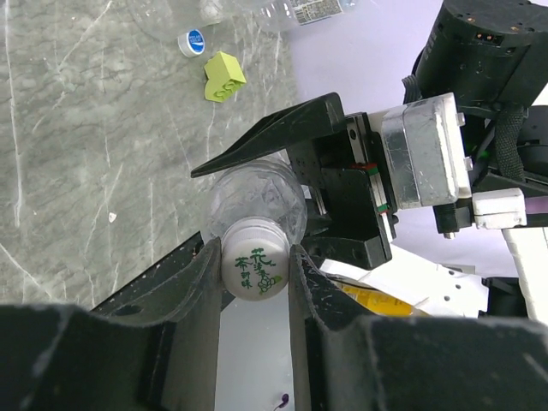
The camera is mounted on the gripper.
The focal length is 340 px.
Input: Looking across the image horizontally, which side of the yellow-green block at column 223, row 70 are the gripper fingers on?
A) right
B) left
Output: A) right
Input: Is moving left what the white bottle cap at column 191, row 42 must do to come in line with the stationary gripper?
A) Yes
B) No
Output: B) No
